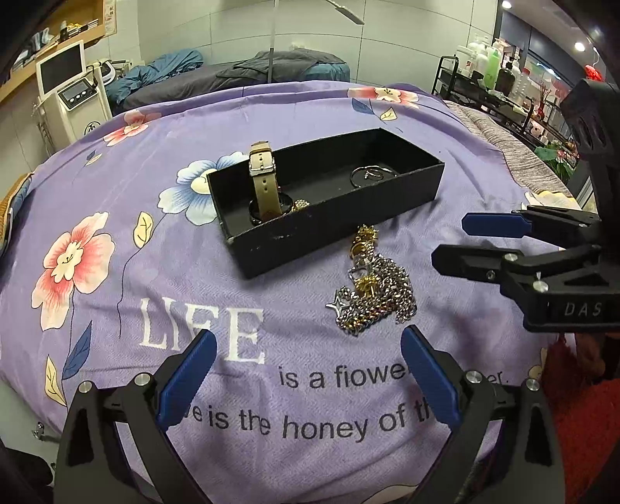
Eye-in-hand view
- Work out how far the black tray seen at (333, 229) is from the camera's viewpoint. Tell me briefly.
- The range from the camera to the black tray seen at (333, 229) is 170 millimeters.
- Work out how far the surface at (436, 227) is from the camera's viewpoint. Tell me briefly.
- The range from the camera to the surface at (436, 227) is 185 millimeters.
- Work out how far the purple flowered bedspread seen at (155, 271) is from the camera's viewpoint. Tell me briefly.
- The range from the camera to the purple flowered bedspread seen at (155, 271) is 158 millimeters.
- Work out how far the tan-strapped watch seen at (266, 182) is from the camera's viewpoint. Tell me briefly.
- The range from the camera to the tan-strapped watch seen at (266, 182) is 165 millimeters.
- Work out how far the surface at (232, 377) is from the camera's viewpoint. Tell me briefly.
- The range from the camera to the surface at (232, 377) is 119 millimeters.
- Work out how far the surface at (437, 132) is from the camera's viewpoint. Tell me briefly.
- The range from the camera to the surface at (437, 132) is 318 millimeters.
